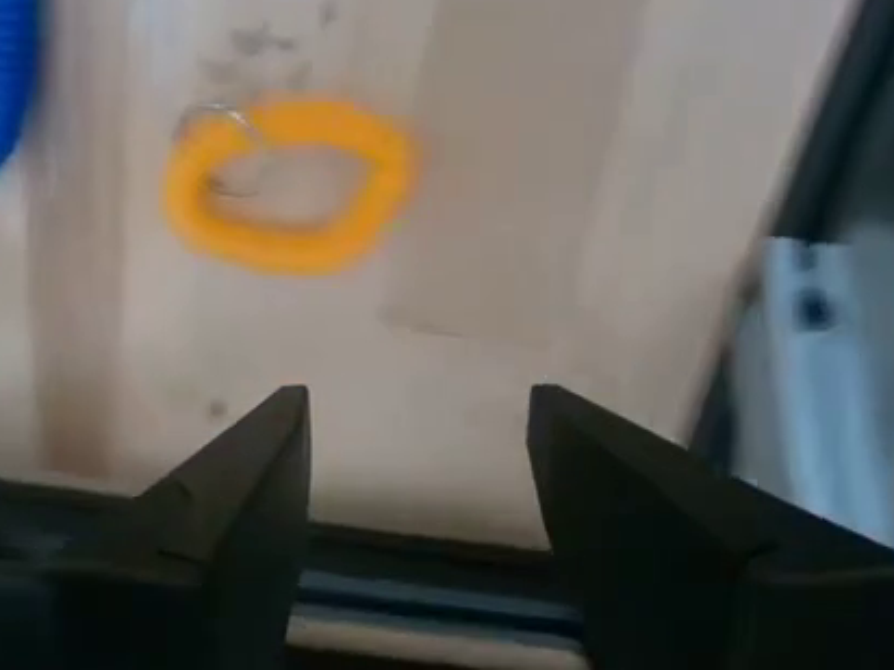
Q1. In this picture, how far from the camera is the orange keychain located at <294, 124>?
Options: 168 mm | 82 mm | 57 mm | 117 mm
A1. 168 mm

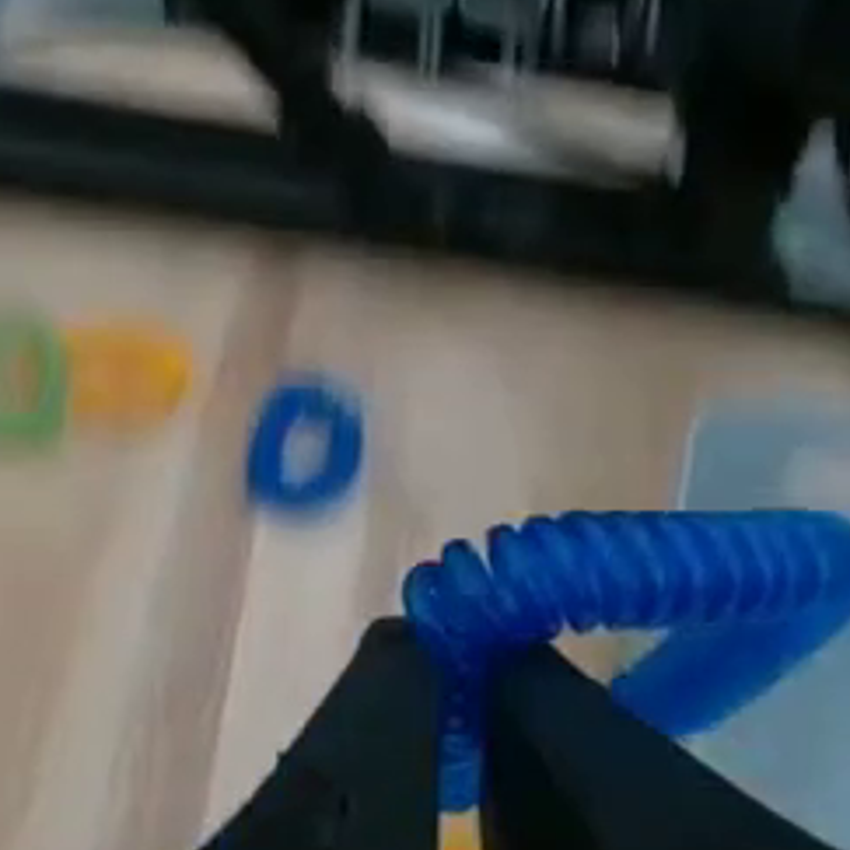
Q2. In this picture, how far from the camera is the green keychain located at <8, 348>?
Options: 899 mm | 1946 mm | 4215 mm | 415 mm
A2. 415 mm

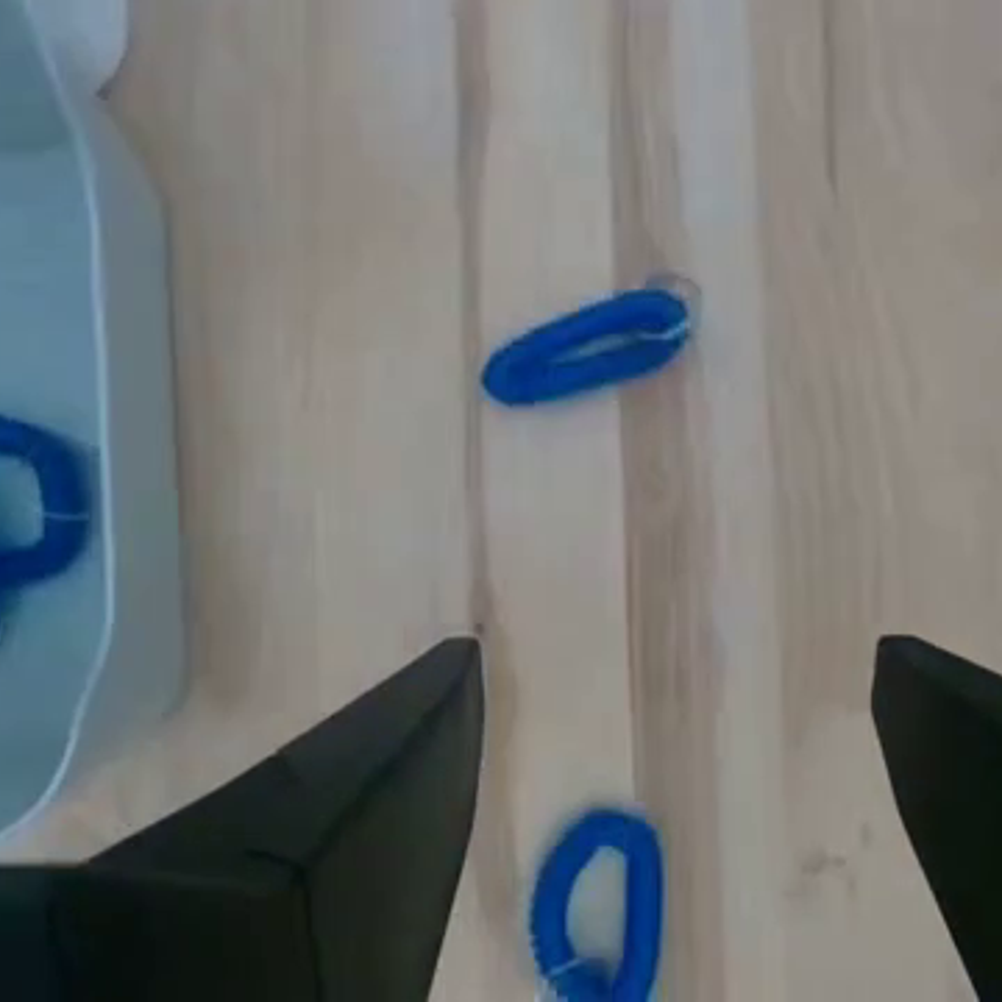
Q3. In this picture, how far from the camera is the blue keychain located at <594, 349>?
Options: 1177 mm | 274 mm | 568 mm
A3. 274 mm

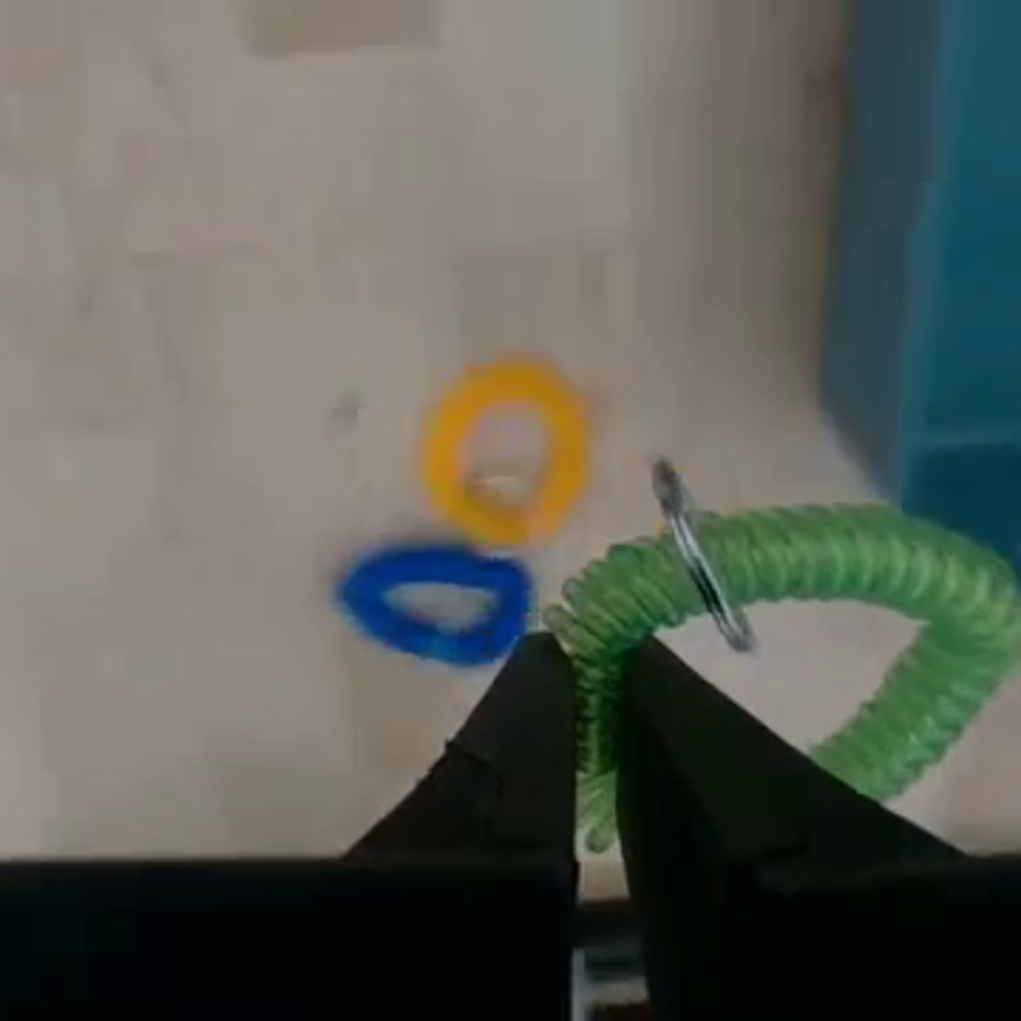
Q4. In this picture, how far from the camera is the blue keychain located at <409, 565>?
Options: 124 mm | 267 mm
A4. 267 mm

